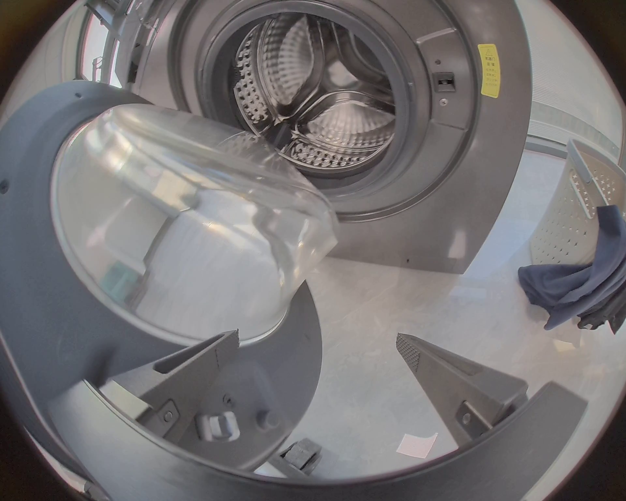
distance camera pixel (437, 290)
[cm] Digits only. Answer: 40.1
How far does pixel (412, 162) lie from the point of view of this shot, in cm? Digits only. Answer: 18.7
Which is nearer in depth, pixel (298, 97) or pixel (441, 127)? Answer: pixel (441, 127)
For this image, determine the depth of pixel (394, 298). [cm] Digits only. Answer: 45.2
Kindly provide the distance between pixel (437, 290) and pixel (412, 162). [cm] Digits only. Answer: 37.9
